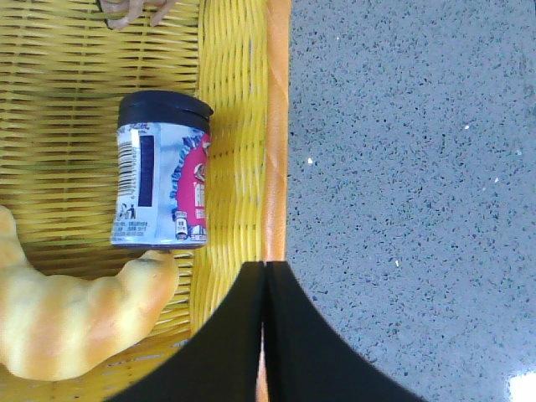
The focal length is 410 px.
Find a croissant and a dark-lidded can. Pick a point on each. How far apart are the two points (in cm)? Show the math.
Croissant: at (64, 322), depth ~ 19.3 cm
Dark-lidded can: at (162, 127), depth ~ 20.6 cm
Gap in the image plane ~ 10.2 cm
Depth gap = 20.6 - 19.3 = 1.3 cm
Total distance = sqrt(gap in the image plane**2 + depth gap**2) = sqrt(10.2**2 + 1.3**2) = 10.3 cm
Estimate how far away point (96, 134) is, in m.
0.243
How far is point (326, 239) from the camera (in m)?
0.276
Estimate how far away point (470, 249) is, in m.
0.300
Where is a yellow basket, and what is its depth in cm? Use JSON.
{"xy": [216, 50], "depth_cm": 24.8}
